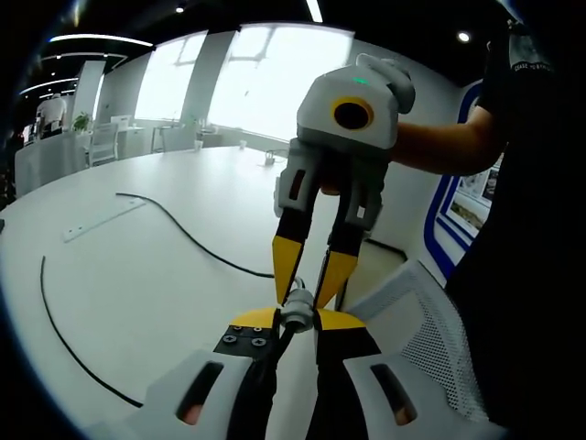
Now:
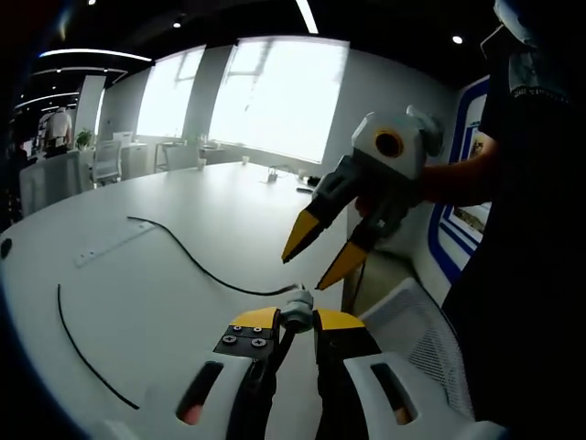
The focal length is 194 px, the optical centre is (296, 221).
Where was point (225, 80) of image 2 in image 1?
[226, 65]
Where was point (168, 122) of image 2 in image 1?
[167, 106]
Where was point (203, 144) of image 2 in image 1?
[201, 128]
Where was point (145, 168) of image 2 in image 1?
[141, 151]
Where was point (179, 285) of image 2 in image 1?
[168, 261]
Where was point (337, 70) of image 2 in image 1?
[340, 58]
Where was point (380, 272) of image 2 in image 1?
[375, 262]
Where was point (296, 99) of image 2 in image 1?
[297, 86]
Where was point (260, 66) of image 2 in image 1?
[262, 52]
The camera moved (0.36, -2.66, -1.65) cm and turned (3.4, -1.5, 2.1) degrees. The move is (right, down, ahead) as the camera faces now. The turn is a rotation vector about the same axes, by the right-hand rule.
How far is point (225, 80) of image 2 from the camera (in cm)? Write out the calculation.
Match in image 1: (226, 65)
Lens distortion: too large to triangulate
Depth: about 235.9 cm
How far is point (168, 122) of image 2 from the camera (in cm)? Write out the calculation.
Match in image 1: (167, 106)
Lens distortion: too large to triangulate
Depth: about 285.3 cm
